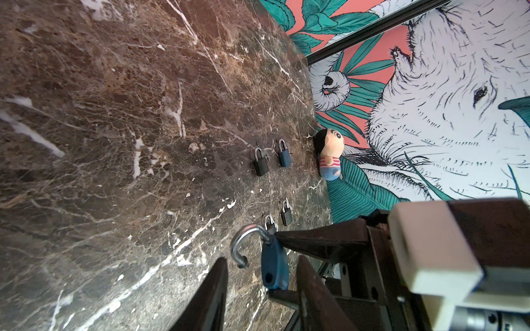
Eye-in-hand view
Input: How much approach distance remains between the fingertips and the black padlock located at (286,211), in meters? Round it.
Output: Approx. 0.26 meters.
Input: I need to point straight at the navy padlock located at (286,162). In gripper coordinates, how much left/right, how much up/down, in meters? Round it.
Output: Aligning the claw with the navy padlock located at (286,162) in the end effector's frame takes 0.07 meters to the right and 0.12 meters down.
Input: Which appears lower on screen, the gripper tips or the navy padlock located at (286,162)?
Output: The gripper tips are lower in the camera image.
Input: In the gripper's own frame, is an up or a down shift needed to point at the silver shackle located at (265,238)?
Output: To aim directly at the silver shackle located at (265,238), the end effector must shift, in its own frame, down.
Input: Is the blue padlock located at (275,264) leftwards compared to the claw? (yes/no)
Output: no
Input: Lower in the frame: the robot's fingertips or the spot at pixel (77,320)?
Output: In the frame, the spot at pixel (77,320) appears lower than the robot's fingertips.
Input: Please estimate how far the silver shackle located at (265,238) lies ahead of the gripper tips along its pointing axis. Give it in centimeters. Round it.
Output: The silver shackle located at (265,238) is 5 centimeters ahead.
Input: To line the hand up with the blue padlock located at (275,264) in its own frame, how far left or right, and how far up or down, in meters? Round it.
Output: The sideways and vertical offset from the gripper's axis to the blue padlock located at (275,264) is 0.01 meters to the right and 0.05 meters down.
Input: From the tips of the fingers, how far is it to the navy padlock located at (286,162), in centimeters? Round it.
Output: Approximately 36 centimeters.
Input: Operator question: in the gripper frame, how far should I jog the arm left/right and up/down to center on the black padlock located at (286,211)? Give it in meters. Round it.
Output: The sideways and vertical offset from the gripper's axis to the black padlock located at (286,211) is 0.06 meters to the right and 0.20 meters down.
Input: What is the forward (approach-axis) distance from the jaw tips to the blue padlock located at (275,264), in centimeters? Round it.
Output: 4 centimeters along the approach axis.
